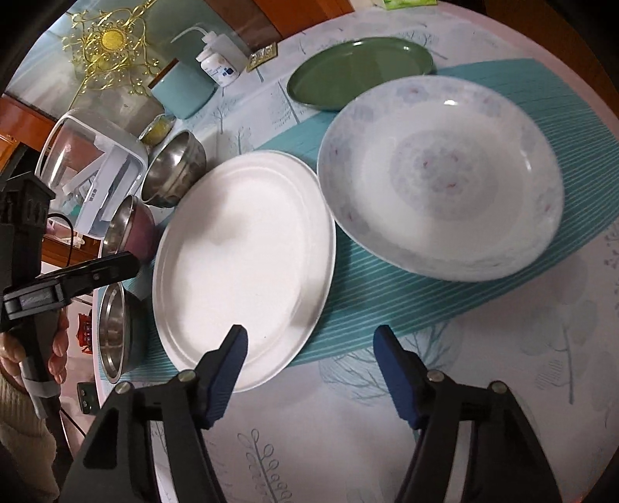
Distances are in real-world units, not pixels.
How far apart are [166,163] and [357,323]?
1.057 feet

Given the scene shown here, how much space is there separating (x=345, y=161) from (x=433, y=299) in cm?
11.7

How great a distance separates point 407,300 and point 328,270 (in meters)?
0.055

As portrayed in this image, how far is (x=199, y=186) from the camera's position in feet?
0.806

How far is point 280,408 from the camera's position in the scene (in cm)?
15.7

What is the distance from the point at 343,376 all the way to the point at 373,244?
8.8 cm

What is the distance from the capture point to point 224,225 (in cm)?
23.2

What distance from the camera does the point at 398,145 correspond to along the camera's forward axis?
0.526ft

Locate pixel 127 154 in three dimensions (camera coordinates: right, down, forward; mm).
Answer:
(-388, -238, 346)

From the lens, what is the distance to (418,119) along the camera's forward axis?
0.153 m

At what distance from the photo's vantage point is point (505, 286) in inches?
4.42

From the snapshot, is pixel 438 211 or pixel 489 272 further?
pixel 438 211

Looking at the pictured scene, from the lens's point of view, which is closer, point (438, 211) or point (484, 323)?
point (484, 323)

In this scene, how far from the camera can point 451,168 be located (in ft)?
0.465

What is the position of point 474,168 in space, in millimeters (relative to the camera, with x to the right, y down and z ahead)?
(122, -73, 133)

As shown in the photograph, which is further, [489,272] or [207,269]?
[207,269]

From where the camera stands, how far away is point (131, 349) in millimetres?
210
